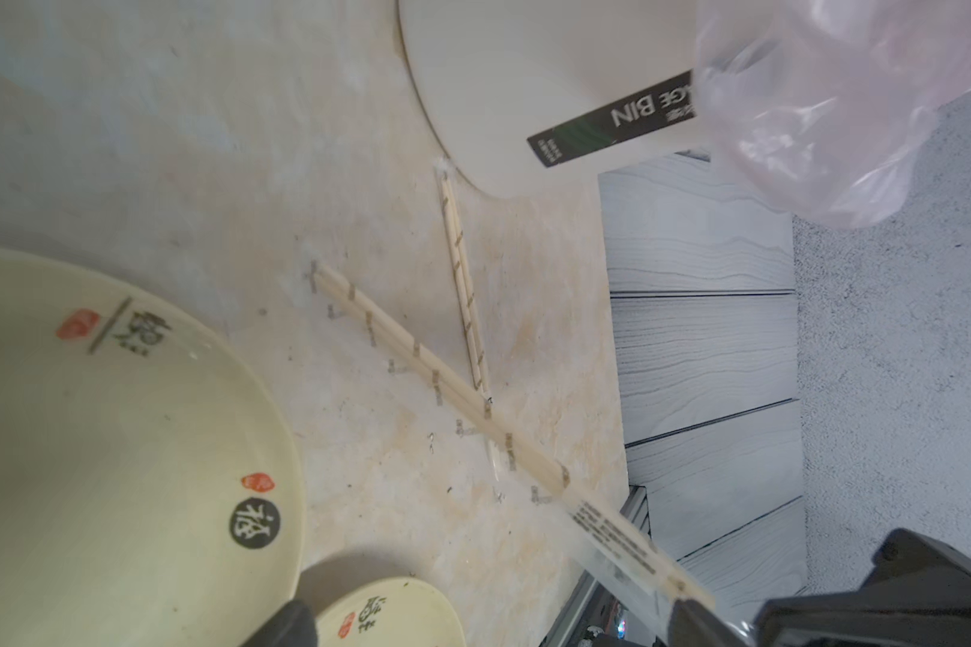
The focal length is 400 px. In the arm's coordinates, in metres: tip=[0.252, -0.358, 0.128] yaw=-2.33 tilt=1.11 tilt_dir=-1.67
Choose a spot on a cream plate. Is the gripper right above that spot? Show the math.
Cream plate: at (119, 456)
Going straight down, the gripper lands at: (252, 545)
Offset right in the picture ≈ -0.040 m
Offset up in the picture ≈ 0.032 m
Picture right, in the arm's axes = (cos(yaw), sin(yaw)) = (cos(-2.33), sin(-2.33)) = (-0.688, -0.725)
Picture up, in the arm's axes = (-sin(yaw), cos(yaw)) = (0.725, -0.688)
Move = offset right · picture right + offset up · picture up = -0.040 · (-0.688, -0.725) + 0.032 · (0.725, -0.688) = (0.051, 0.007) m
Target = tip + move = (0.252, -0.358) + (0.051, 0.007) = (0.303, -0.351) m
Length of the move = √(0.051² + 0.007²) = 0.051 m
Lined up (within 0.02 m)? 0.051 ≥ 0.02, so no
